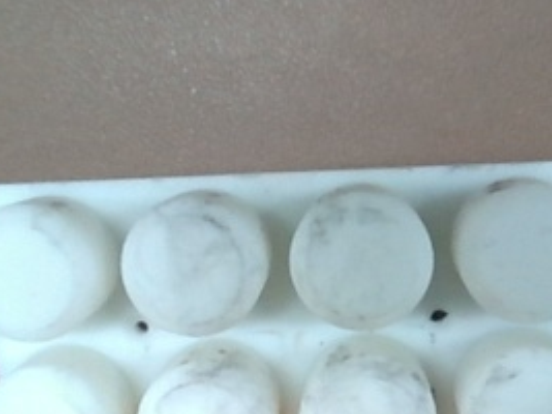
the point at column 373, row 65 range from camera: 16 cm
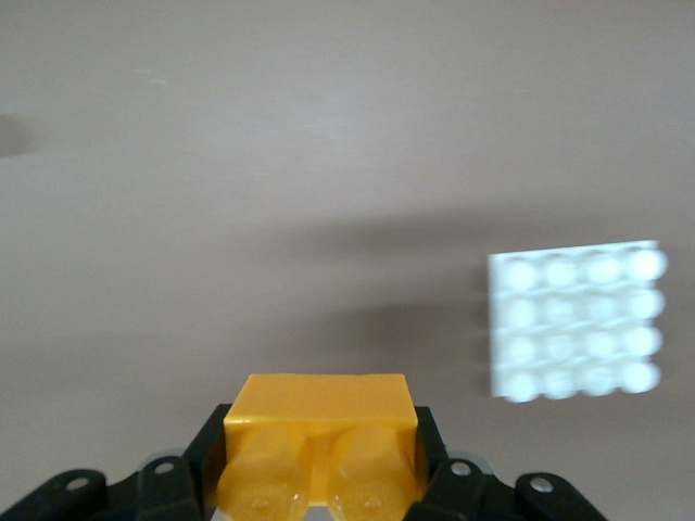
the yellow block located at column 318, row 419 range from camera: 13 cm
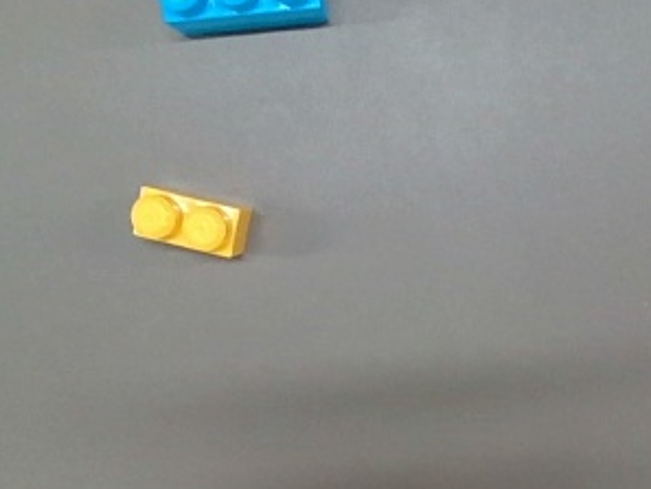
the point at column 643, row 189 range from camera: 54 cm
